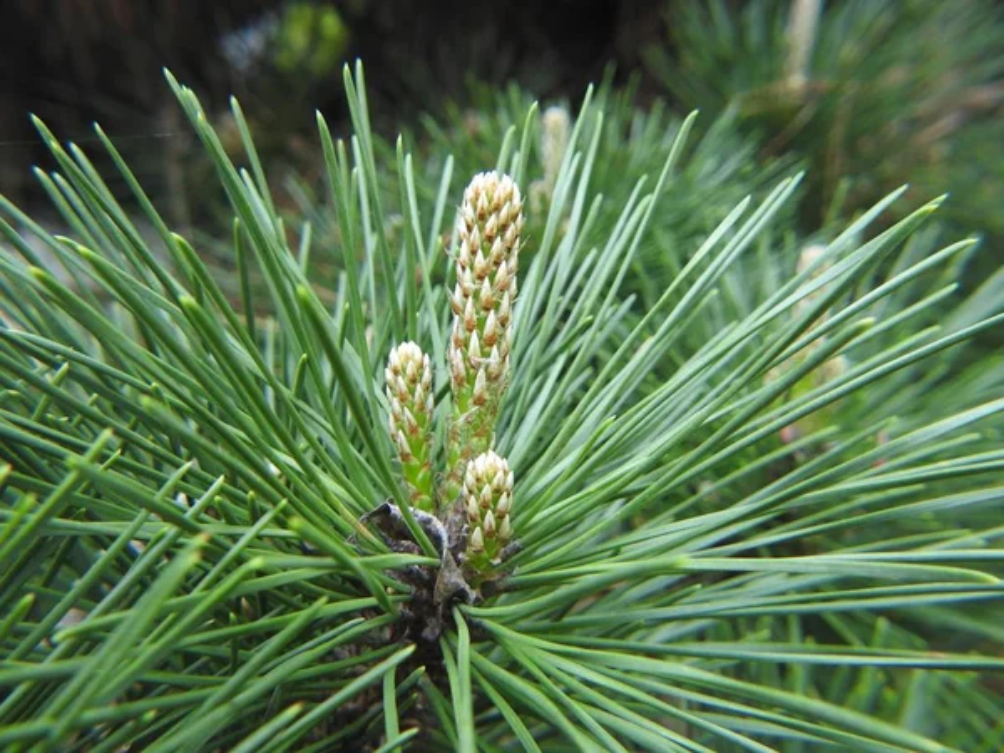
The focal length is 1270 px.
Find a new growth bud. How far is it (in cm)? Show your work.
Position in the image: (412, 419)
Edges: (405, 342), (422, 509)
Size in pixels = √((422 - 405)² + (509 - 342)²) = 168 px
Real size ≈ 2.5 cm
Depth = focal length × real size / size in pixels = 1270 × 2.5 / 168 = 18.9 cm
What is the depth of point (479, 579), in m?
0.191
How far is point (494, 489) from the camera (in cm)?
18.3
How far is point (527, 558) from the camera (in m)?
0.197
